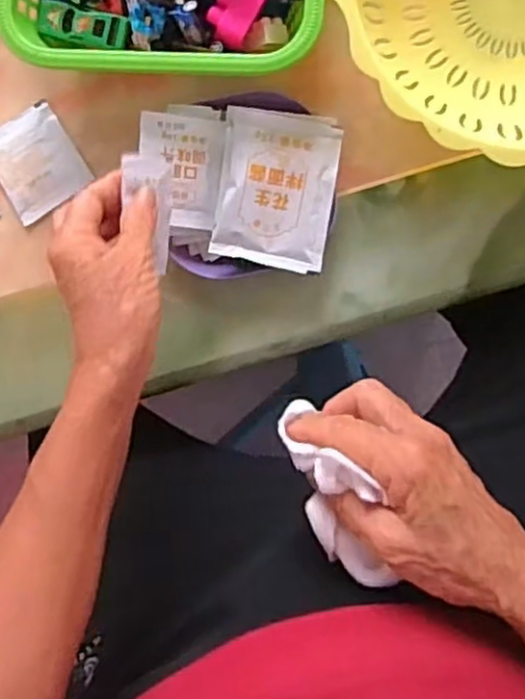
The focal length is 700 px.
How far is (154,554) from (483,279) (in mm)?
299

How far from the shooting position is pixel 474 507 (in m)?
0.355

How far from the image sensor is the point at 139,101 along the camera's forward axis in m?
0.512

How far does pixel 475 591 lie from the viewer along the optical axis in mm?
353

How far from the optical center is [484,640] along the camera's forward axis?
0.368 m

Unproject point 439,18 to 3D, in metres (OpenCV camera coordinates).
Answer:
(0.128, -0.239, 0.468)

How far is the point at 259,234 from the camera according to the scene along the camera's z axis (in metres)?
0.481

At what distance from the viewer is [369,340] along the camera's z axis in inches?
40.63

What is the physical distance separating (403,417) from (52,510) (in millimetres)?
180

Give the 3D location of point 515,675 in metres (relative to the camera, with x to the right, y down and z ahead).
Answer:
(0.114, 0.141, 0.360)

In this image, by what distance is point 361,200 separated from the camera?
0.512 m

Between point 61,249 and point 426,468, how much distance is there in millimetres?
219

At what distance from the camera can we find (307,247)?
48.6 centimetres

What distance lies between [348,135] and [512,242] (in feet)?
0.471

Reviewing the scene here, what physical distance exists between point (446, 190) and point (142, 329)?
26.2cm

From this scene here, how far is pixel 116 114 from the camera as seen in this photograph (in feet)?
1.685

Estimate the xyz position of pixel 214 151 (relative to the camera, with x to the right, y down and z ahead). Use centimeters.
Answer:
(-3.5, -14.6, 48.7)
